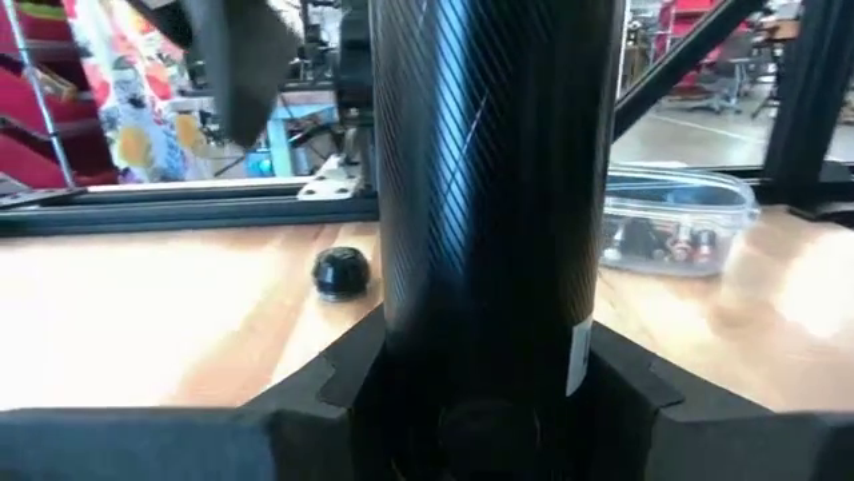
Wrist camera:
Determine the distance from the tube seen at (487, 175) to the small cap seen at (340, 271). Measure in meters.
Taking depth into account, the tube seen at (487, 175) and the small cap seen at (340, 271) are 0.215 m apart.
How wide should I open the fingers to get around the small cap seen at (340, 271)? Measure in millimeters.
Edge to edge, the small cap seen at (340, 271) spans 35 mm.
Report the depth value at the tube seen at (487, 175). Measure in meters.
Relative to the camera, the tube seen at (487, 175) sits at a depth of 0.059 m.
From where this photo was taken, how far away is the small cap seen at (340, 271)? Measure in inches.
Looking through the camera, the small cap seen at (340, 271) is about 10.4 in away.
